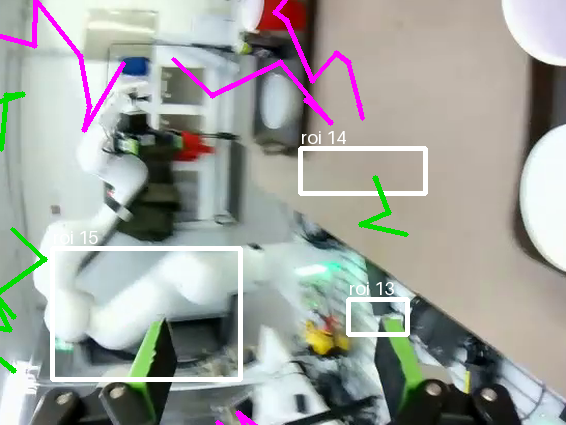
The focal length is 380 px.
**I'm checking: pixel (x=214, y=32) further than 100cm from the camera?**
yes

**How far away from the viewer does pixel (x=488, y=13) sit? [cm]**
about 33cm

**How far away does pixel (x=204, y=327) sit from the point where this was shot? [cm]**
about 391cm

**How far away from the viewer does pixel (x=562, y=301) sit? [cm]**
about 28cm

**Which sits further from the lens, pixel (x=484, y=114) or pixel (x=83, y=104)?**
pixel (x=83, y=104)

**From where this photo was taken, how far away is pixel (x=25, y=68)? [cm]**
about 302cm

